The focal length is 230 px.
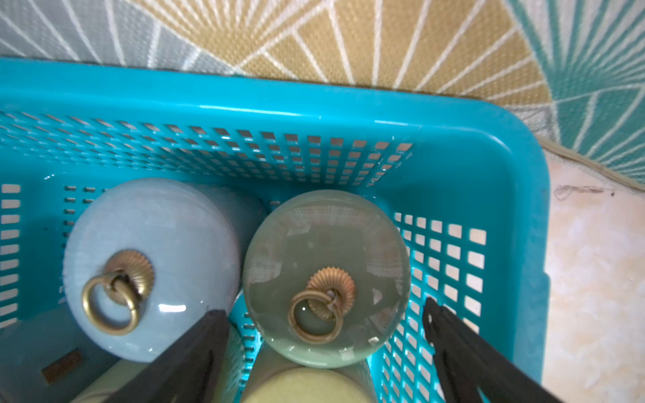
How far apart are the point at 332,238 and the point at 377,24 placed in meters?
0.078

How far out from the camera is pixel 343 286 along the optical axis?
0.320 feet

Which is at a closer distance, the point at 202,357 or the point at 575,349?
the point at 202,357

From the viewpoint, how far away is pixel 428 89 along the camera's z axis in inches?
3.64

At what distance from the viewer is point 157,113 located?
0.092m

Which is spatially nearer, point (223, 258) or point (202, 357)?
point (202, 357)

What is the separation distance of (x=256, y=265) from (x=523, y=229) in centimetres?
11.2

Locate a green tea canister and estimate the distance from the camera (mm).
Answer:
[326, 244], 102 mm

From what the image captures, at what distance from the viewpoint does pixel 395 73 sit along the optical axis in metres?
0.088

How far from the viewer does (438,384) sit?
0.426 ft

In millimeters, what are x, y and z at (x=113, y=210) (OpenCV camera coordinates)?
(-95, 5, 102)

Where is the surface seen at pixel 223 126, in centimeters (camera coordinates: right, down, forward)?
(-4.4, -3.0, 9.9)

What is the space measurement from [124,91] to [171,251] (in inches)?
2.49

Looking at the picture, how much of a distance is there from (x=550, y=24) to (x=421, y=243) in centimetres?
11.2

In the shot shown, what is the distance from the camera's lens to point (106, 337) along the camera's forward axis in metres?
0.102

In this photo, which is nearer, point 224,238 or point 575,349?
point 224,238

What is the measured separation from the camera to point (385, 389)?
7.06 inches

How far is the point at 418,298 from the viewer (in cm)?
14.9
